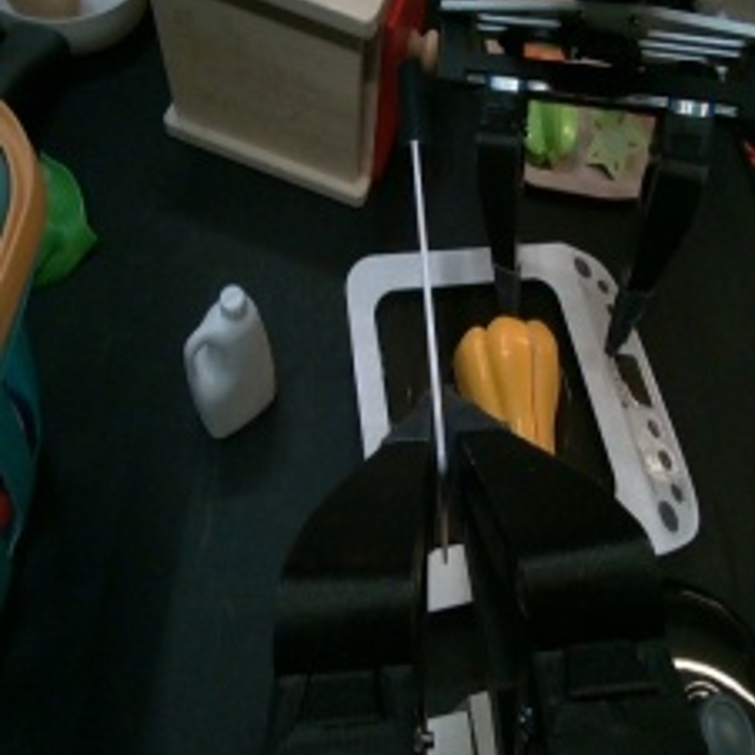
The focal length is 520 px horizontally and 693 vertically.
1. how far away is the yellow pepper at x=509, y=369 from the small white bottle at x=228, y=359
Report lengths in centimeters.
Around 13.6 centimeters, point to point.
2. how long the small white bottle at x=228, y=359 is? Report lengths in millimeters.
Probably 55 millimeters.
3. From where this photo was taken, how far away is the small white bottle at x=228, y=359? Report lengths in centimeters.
That's 25.3 centimeters.
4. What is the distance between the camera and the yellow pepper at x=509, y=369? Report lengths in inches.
Estimated at 9.7 inches.
